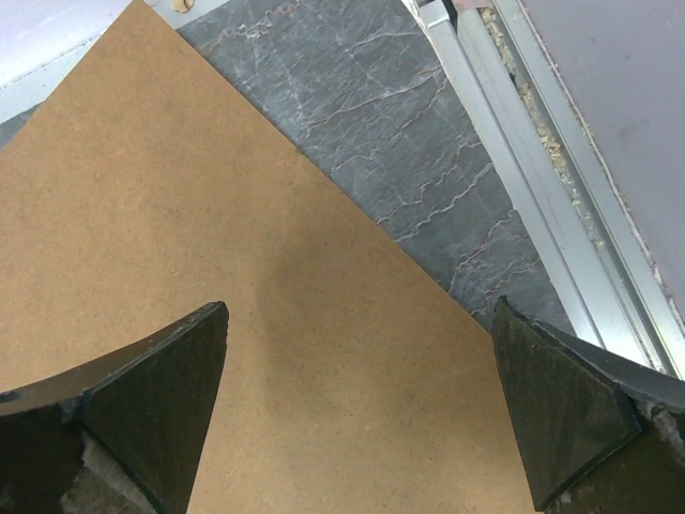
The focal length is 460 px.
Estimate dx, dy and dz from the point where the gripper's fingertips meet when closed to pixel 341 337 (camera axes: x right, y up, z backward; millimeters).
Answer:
(-5, -12, -17)

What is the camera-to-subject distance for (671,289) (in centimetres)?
15.2

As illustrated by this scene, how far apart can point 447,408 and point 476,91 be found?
11.5 cm

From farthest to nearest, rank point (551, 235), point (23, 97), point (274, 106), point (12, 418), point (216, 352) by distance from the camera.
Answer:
point (23, 97)
point (274, 106)
point (551, 235)
point (216, 352)
point (12, 418)

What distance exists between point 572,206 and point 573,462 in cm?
9.8

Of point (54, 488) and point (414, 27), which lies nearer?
point (54, 488)

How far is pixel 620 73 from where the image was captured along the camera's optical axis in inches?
5.68

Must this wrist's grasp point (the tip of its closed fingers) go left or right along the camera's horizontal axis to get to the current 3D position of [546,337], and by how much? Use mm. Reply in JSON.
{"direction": "right", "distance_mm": 42}

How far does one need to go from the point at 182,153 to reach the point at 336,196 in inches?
2.56

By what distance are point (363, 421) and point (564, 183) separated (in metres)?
0.111

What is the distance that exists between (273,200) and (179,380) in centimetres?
8.3

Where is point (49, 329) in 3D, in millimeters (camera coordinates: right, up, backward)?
(-118, -29, -191)

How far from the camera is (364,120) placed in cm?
17.3

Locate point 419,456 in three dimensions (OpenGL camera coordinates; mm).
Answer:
(26, -69, -158)

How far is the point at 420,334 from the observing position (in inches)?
6.31

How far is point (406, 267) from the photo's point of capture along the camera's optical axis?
0.536ft

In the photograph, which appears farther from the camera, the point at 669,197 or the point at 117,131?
the point at 117,131

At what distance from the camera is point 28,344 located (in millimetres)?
193

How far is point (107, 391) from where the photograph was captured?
3.20 inches

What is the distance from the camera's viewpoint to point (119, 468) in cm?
8.5

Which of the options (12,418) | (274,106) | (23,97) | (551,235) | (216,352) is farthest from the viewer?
(23,97)

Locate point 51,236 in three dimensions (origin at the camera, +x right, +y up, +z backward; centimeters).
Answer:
(-11.9, 0.9, -19.4)

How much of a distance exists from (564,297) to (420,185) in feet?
0.208

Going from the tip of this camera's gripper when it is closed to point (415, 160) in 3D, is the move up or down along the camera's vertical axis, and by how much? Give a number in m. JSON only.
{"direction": "up", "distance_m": 0.053}

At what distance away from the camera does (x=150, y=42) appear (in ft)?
0.628

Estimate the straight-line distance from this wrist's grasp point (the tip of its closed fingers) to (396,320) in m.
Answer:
0.020
